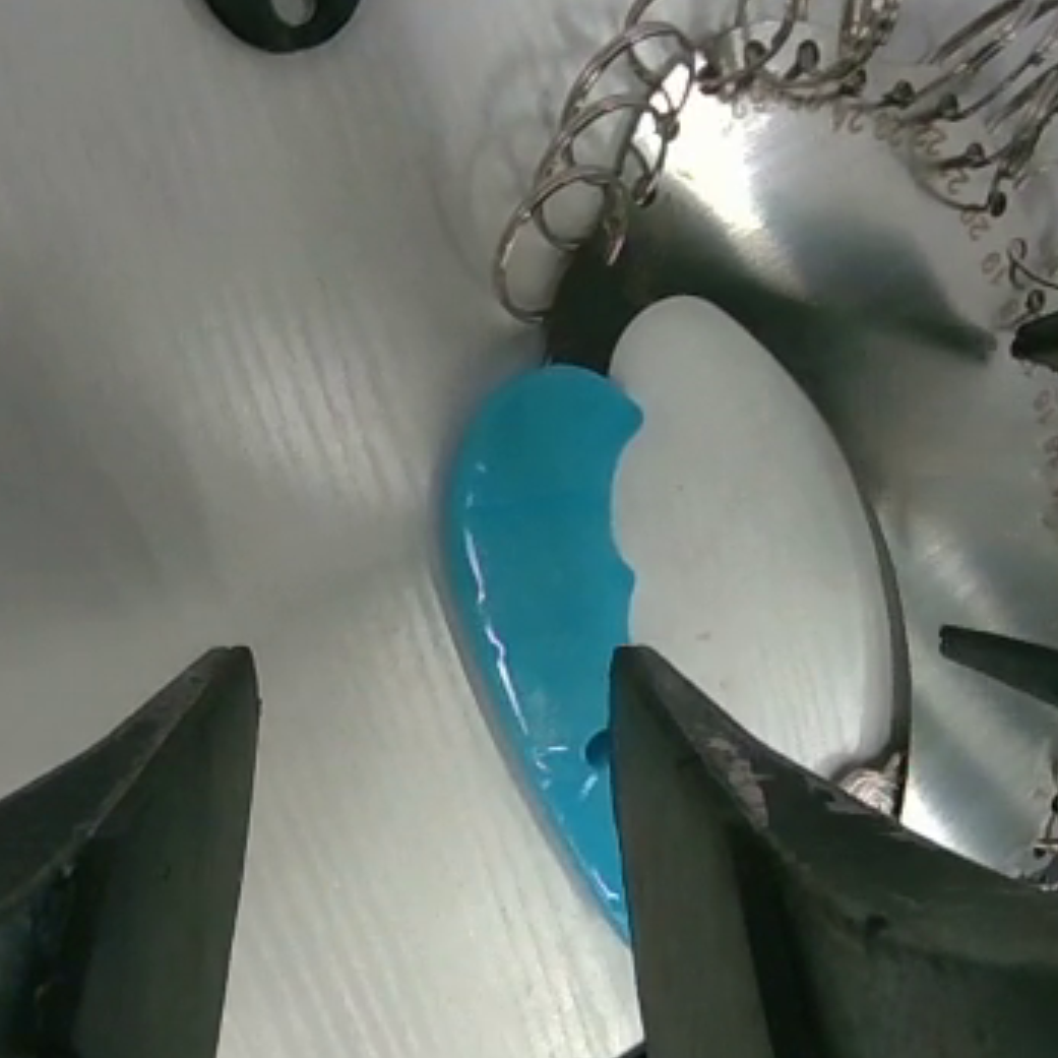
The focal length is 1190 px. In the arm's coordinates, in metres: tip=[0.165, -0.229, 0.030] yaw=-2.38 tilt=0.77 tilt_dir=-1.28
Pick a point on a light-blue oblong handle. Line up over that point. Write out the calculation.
Light-blue oblong handle: at (538, 568)
Going straight down, the gripper lands at: (366, 626)
Gap right in the picture ≈ 0.025 m
Gap up in the picture ≈ 0.008 m
Picture right, in the arm's axes = (cos(yaw), sin(yaw)) = (cos(-2.38), sin(-2.38)) = (-0.724, -0.690)
Picture up, in the arm's axes = (-sin(yaw), cos(yaw)) = (0.690, -0.724)
Move = gap right × picture right + gap up × picture up = 0.025 × (-0.724, -0.690) + 0.008 × (0.690, -0.724) = (-0.013, -0.023) m
Target = tip + move = (0.165, -0.229) + (-0.013, -0.023) = (0.152, -0.252) m
Length of the move = √((-0.013)² + (-0.023)²) = 0.026 m
Lined up already (within 0.02 m)? 0.026 ≥ 0.02, so no
